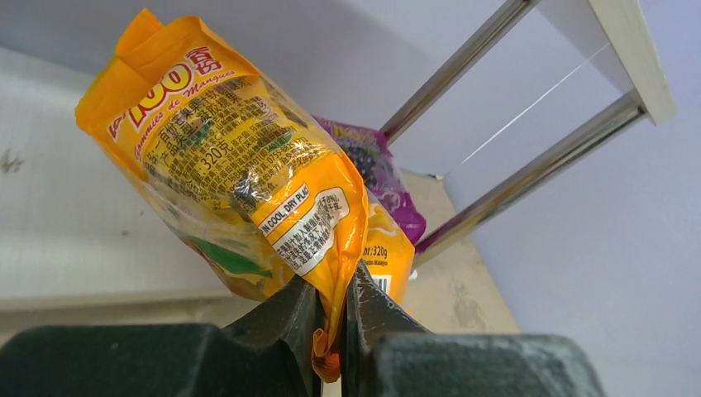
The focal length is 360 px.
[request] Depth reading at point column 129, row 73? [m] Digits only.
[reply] 0.125
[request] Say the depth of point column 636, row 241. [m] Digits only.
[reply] 0.564
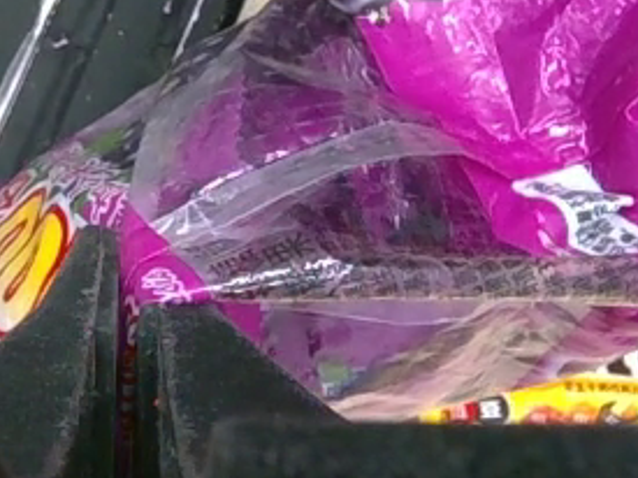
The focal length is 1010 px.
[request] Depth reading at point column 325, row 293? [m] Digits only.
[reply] 0.127
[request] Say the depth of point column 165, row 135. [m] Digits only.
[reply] 0.145
